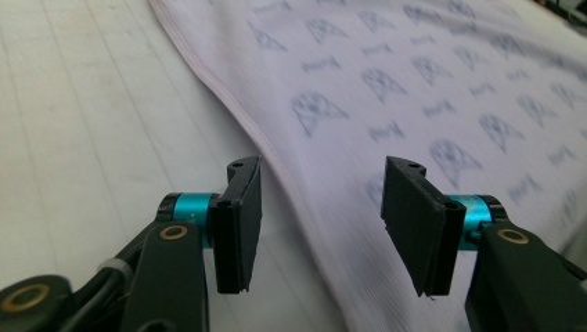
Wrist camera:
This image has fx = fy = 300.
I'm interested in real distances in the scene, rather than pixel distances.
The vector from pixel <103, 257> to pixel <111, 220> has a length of 0.5 inches.
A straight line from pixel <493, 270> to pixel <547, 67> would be 11.9 inches long.
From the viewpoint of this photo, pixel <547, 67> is 10.6 inches away.
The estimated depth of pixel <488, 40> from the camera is 10.7 inches.
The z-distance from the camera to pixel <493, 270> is 2.4 inches.
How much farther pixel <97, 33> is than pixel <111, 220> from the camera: 2.1 inches.
